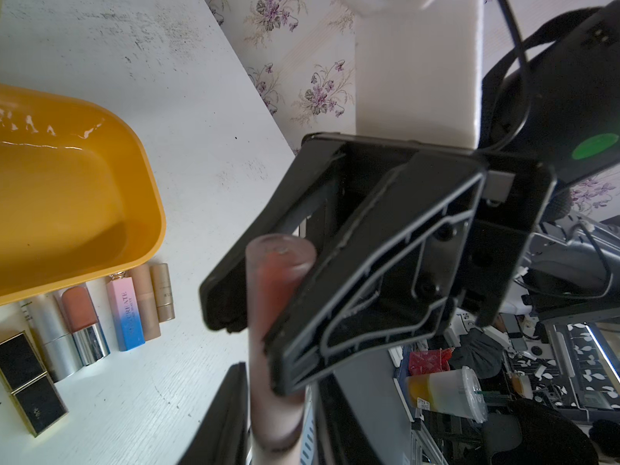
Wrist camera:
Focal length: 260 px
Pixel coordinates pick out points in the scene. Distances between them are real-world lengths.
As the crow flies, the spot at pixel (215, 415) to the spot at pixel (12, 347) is 24.7 centimeters.
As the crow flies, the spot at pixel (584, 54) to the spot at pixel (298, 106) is 62.6 centimeters.
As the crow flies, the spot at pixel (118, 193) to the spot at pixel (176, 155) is 11.4 centimeters.
